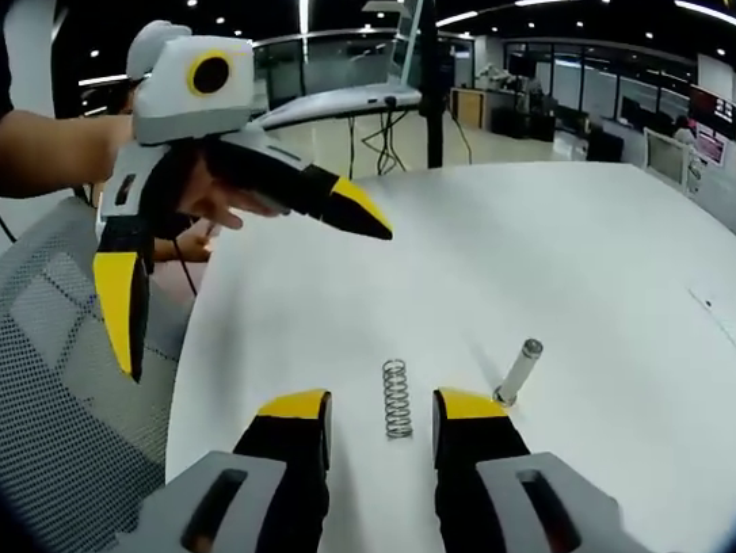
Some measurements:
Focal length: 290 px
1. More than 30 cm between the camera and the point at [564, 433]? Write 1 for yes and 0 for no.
0
